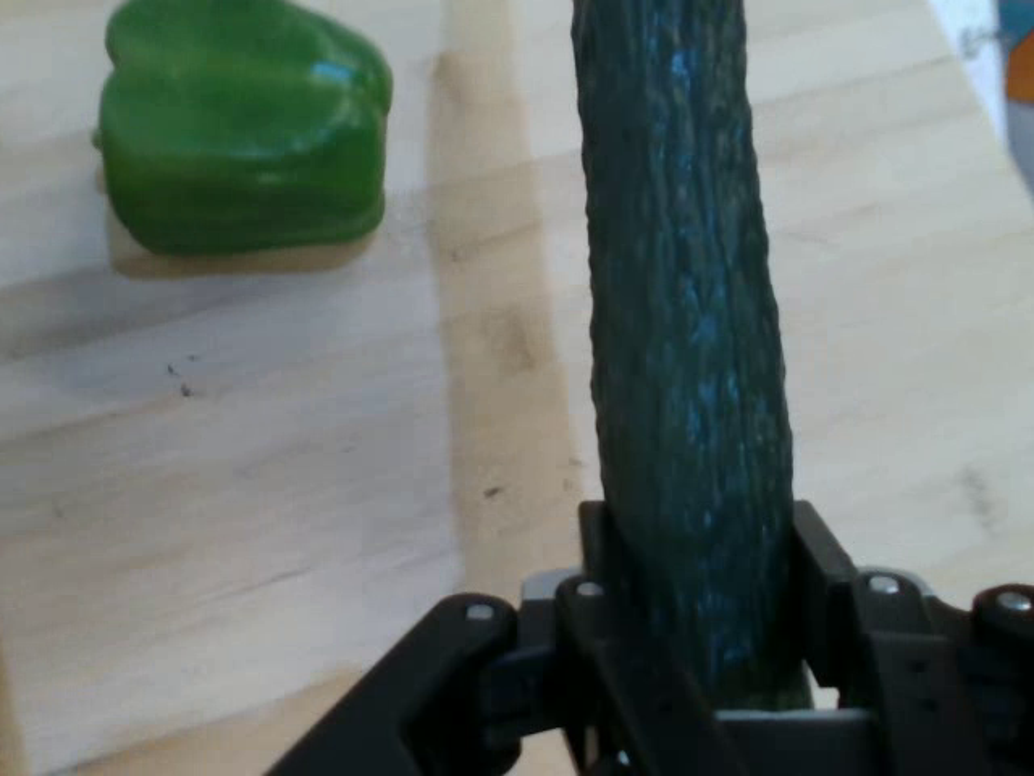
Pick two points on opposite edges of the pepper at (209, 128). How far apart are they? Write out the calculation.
Actual size: about 7.5 cm
Opposite edges: (99, 120), (385, 142)
Size in pixels = sqrt((385 - 99)^2 + (142 - 120)^2) = 287 px
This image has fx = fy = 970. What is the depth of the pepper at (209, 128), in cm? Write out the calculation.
Depth = focal length * actual size / size in pixels = 970 * 7.5 / 287 = 25.3 cm
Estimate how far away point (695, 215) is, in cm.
16.0
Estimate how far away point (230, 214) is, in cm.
27.4
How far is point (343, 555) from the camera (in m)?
0.294
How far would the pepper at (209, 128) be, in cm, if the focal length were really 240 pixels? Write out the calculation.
Depth = focal length * actual size / size in pixels = 240 * 7.5 / 287 = 6.3 cm
